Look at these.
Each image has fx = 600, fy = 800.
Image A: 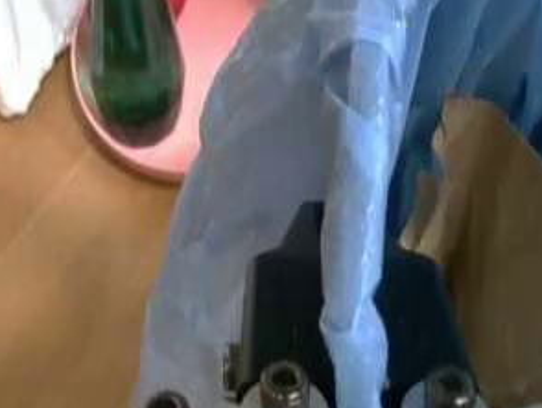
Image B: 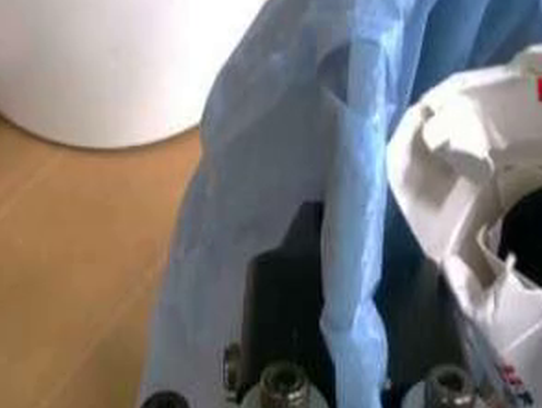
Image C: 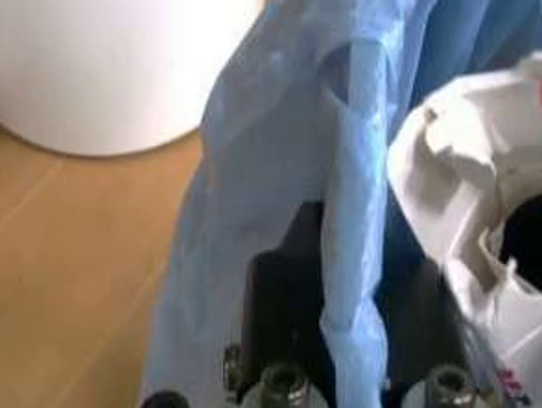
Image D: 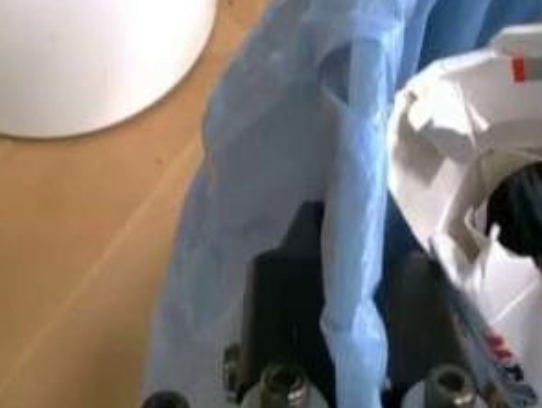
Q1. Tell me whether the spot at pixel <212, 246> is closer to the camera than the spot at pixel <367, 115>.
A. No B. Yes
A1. A

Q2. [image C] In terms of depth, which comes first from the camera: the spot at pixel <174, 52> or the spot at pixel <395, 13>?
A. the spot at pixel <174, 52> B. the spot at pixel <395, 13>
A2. B

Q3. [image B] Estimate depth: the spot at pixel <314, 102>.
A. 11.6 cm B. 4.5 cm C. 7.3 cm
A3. A

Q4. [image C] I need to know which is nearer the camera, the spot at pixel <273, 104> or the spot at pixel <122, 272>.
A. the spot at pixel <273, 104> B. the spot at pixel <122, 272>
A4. A

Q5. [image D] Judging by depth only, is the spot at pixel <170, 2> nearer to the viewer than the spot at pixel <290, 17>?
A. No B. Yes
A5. A

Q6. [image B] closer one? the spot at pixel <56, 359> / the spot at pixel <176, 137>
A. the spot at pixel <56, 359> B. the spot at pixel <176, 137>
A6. A

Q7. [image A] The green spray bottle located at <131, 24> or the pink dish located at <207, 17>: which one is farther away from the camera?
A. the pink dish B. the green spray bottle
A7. A

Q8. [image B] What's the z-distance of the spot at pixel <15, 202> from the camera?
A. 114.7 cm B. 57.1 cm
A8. B

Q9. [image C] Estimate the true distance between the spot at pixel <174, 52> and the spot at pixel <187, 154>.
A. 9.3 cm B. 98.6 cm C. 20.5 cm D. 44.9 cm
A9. A

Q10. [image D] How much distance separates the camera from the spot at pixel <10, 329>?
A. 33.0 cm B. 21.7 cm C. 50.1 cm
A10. C

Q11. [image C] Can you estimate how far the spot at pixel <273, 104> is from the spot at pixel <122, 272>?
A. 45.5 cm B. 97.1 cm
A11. A

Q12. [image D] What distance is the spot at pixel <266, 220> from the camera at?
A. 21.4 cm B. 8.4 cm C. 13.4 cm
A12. C

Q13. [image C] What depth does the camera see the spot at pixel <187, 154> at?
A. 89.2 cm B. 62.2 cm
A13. B

